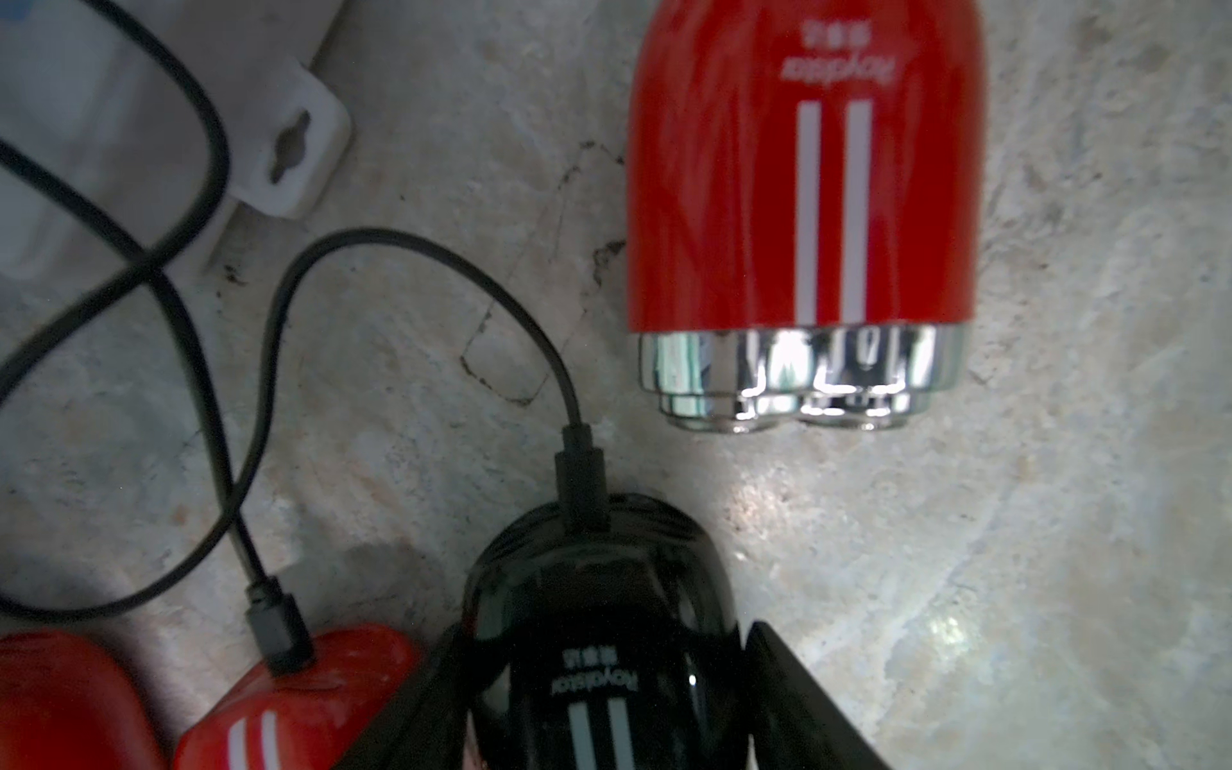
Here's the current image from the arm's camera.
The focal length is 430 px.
longest dimension the black plug at pixel (276, 621)
=> 1.9 centimeters
